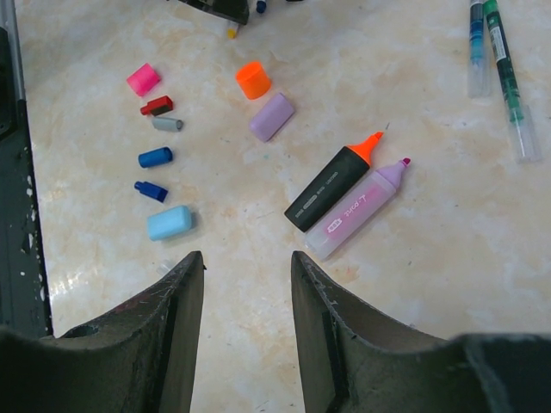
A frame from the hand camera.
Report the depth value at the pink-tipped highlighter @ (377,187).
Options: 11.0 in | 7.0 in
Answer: 11.0 in
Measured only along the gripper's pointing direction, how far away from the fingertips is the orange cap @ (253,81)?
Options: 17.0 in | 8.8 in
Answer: 8.8 in
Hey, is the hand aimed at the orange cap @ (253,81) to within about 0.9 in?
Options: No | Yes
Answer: No
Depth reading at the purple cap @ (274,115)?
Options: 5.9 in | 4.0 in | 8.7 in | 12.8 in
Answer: 12.8 in
